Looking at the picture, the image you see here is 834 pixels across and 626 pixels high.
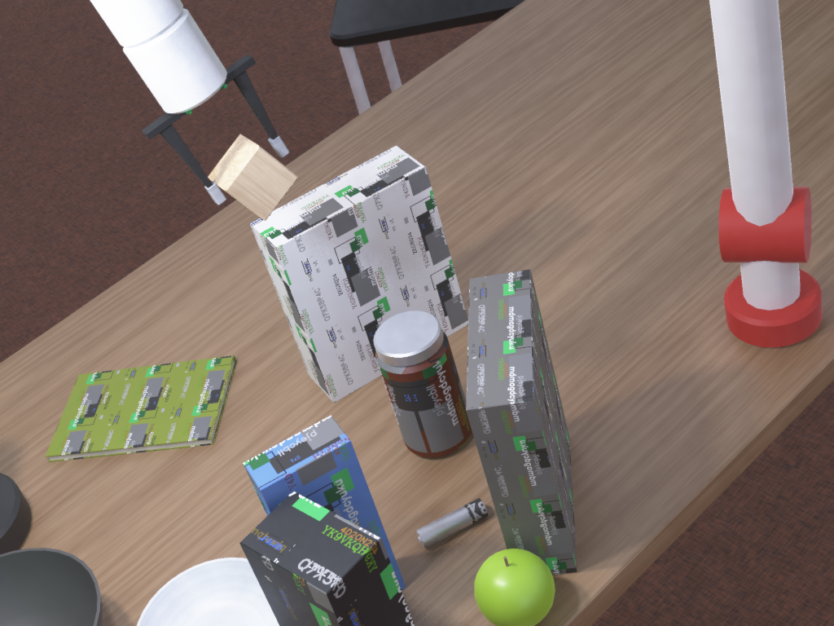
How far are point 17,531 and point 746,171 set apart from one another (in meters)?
0.780

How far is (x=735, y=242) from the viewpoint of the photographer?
1241mm

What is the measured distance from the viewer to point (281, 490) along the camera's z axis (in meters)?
1.056

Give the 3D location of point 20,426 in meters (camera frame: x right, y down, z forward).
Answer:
(-0.438, 0.126, 1.484)

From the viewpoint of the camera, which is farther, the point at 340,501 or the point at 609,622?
the point at 609,622

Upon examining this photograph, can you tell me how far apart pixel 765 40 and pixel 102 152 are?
8.903 feet

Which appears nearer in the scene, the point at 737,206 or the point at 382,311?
the point at 737,206

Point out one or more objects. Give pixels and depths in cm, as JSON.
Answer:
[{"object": "box", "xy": [359, 266], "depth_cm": 132.4}]

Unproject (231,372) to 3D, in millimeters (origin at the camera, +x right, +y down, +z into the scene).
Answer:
(-203, 65, 1467)

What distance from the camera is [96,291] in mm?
3063

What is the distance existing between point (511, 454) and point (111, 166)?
2628mm

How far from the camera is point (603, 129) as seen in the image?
1.663 m

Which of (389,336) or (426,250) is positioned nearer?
(389,336)

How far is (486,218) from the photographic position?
5.177 ft

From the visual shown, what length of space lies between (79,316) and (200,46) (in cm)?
68.1

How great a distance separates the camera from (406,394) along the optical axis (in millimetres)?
1238

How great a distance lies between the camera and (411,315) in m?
1.250

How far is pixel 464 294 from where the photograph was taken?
147.7 centimetres
